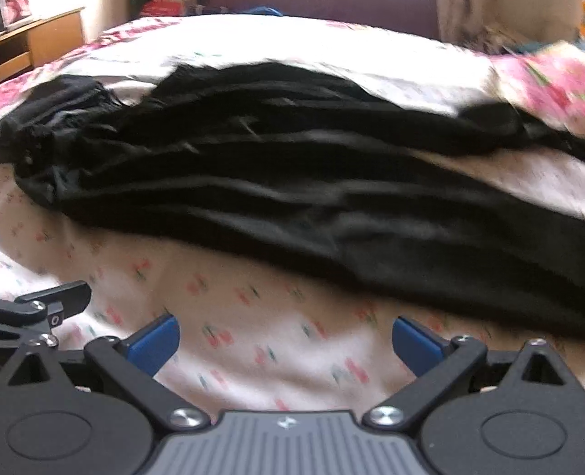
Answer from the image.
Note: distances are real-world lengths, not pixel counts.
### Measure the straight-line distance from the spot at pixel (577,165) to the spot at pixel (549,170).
83 mm

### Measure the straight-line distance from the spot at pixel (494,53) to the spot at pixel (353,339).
2030 mm

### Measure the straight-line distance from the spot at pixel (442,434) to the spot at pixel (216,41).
850 mm

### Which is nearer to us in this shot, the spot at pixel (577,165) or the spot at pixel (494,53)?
The spot at pixel (577,165)

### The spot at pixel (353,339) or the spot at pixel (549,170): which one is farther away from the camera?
The spot at pixel (549,170)

